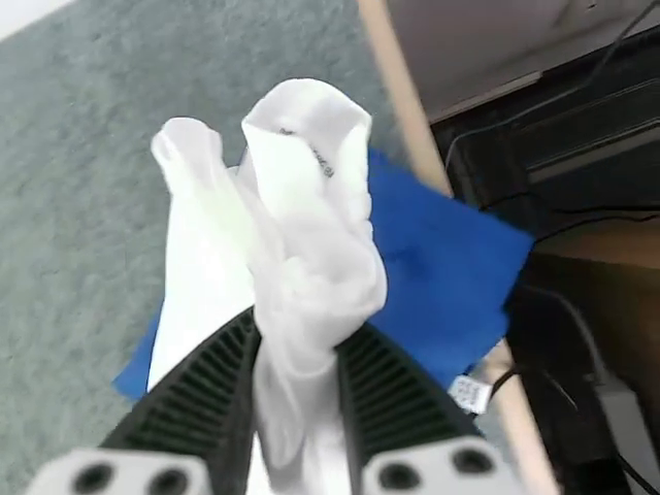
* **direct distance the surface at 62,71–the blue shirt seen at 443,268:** 10 in
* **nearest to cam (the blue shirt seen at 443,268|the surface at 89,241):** the blue shirt seen at 443,268
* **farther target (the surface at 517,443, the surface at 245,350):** the surface at 517,443
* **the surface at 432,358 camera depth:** 9 in
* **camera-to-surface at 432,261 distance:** 10 in
